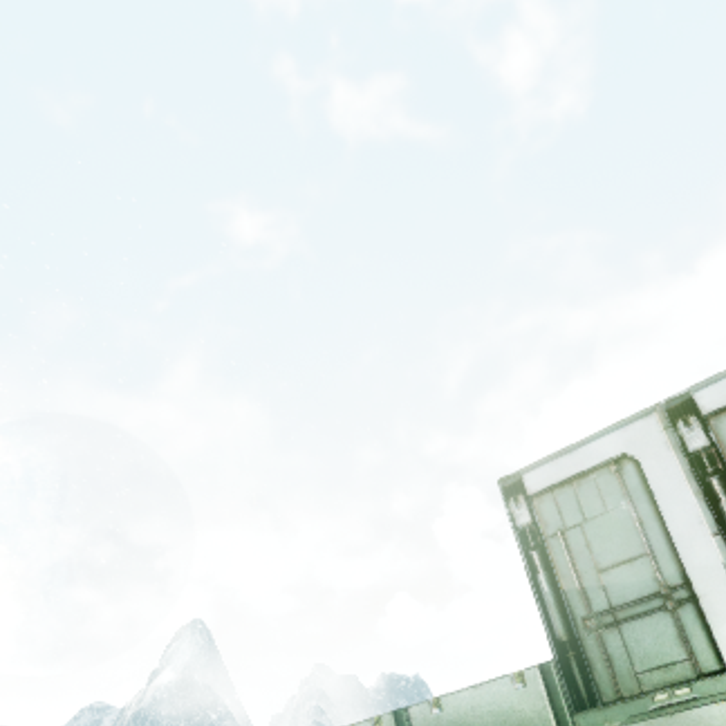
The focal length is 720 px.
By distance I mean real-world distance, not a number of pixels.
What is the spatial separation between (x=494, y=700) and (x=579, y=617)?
121 centimetres

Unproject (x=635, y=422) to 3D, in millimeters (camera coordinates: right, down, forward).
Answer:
(2618, 630, 6995)

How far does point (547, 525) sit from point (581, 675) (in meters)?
1.49

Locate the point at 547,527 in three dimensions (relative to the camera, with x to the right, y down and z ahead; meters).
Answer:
(1.87, 1.71, 7.15)

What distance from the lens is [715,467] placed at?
21.1ft

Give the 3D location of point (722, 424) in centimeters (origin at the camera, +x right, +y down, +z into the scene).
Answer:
(322, 61, 652)

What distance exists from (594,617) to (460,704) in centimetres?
169

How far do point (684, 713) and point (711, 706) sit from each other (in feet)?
0.74

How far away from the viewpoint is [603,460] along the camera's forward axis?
23.1ft

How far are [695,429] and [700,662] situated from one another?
2.08m

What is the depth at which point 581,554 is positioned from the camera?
6829 millimetres

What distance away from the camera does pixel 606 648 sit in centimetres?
635

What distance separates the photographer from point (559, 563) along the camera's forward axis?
6929mm

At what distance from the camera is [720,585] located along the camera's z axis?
5.97m

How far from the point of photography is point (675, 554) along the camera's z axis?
6.32 metres

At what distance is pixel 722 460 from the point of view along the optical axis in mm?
6374

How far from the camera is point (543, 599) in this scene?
691 cm

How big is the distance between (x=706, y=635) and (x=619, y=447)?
1.89 meters
